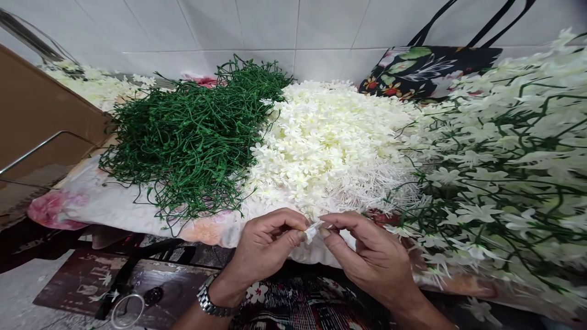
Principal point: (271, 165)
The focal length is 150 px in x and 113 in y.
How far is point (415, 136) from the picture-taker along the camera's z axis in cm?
27.2

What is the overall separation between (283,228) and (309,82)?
50.6cm

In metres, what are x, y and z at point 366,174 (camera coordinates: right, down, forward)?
(0.158, 0.019, 0.241)

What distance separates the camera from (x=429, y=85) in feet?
1.12

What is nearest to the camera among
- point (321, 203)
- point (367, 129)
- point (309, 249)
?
point (309, 249)

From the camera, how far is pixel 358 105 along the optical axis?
280 mm

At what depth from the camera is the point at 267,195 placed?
24.8 cm

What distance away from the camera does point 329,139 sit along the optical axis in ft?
0.84

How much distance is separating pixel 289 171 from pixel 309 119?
0.405 feet

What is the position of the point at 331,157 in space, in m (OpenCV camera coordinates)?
(0.101, -0.018, 0.243)

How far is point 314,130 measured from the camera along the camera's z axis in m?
0.25

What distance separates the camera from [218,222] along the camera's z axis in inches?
9.44

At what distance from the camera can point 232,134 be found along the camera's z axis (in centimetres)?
27.0

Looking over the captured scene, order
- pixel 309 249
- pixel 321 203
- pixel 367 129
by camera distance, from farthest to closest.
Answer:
pixel 367 129 > pixel 321 203 > pixel 309 249

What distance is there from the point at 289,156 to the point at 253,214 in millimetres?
146

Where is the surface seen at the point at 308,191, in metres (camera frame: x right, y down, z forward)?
(0.066, 0.061, 0.257)

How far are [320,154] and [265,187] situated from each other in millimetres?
122

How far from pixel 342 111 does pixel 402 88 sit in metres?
0.25

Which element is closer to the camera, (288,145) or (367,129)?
(288,145)

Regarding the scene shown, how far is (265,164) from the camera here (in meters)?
0.25

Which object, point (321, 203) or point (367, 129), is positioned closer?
point (321, 203)

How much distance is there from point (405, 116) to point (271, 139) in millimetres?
369

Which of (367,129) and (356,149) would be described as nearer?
(356,149)
